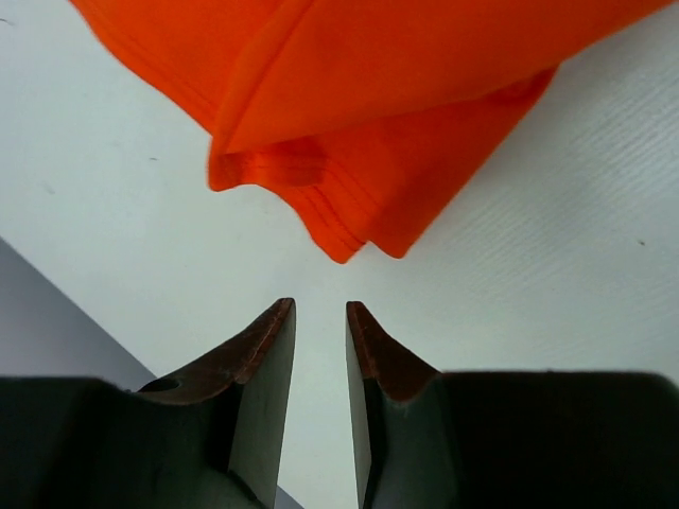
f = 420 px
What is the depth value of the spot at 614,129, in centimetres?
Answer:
Close to 15.2 cm.
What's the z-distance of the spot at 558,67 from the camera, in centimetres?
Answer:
The camera is 14.8 cm from the spot at 558,67.
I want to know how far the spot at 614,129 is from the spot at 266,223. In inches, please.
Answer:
About 6.6 in apart.
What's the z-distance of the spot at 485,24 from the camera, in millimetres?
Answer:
Somewhere near 138 mm.
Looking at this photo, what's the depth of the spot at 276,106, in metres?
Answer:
The spot at 276,106 sits about 0.161 m away.
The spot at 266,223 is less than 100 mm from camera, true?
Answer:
Nope.
